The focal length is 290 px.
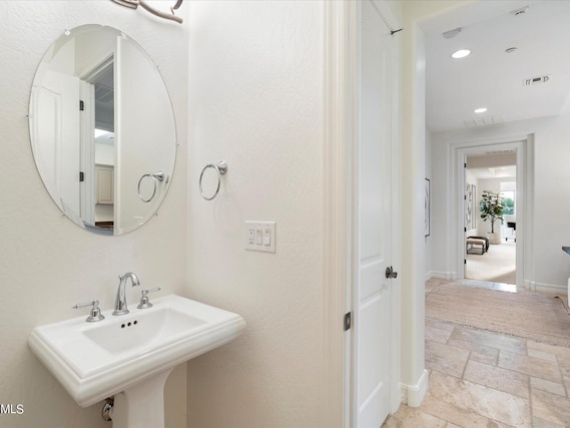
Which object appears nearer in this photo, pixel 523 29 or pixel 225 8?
pixel 225 8

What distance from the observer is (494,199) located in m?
11.1

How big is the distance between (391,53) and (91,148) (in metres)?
1.73

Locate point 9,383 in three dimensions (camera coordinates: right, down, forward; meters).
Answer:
(-0.96, 0.59, 0.98)

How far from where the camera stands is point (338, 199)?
3.35 ft

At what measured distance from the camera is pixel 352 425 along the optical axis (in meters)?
1.06

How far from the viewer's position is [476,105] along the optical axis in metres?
4.13

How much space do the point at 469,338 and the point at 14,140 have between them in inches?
145

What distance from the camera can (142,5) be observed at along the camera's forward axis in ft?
4.45

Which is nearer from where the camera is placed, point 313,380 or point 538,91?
point 313,380

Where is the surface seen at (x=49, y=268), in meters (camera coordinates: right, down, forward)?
(-0.89, 0.20, 1.07)

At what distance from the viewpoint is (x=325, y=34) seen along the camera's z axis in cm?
105

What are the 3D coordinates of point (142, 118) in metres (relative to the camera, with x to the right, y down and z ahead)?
(-0.69, -0.46, 1.40)

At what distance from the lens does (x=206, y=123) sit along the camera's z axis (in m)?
1.47

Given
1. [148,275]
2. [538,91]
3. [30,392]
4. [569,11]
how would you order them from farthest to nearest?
1. [538,91]
2. [569,11]
3. [148,275]
4. [30,392]

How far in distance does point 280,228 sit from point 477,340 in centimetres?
281

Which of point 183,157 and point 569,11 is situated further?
point 569,11

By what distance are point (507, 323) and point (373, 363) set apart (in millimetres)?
2650

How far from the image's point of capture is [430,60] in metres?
2.94

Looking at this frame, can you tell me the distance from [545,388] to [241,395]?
2238mm

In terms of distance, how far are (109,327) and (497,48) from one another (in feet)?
11.8

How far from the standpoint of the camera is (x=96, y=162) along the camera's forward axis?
1.24 meters

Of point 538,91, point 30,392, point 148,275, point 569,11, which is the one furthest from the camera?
point 538,91
